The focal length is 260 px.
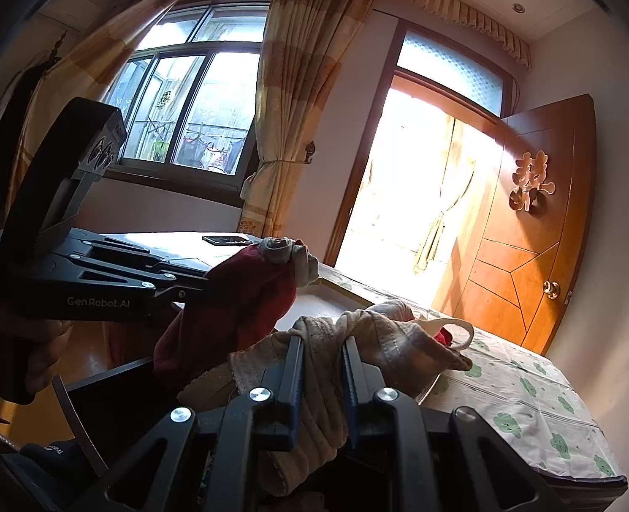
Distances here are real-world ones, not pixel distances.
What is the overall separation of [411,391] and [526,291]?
1.072 m

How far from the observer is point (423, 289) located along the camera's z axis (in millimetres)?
2978

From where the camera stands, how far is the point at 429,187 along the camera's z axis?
276.3 cm

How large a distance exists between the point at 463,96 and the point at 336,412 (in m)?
1.761

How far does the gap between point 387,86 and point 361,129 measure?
33.9 cm

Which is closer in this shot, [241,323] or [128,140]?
[241,323]

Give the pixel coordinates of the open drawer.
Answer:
(105,391)

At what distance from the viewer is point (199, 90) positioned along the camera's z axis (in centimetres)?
132.9

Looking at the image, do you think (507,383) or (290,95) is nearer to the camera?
(507,383)

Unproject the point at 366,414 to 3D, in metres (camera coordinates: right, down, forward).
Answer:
(0.016, 0.048, 0.066)

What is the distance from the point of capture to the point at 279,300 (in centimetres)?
16.6

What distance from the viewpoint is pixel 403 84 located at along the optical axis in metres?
1.253

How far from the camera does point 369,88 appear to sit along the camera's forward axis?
1.200 meters

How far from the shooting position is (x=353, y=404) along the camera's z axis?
0.228 ft

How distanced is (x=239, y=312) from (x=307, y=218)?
1.207 metres

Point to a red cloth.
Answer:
[443, 336]

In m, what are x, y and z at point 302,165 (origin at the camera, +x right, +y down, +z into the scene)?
(-0.066, -0.470, 1.286)

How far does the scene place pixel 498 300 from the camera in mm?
947

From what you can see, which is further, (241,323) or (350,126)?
(350,126)
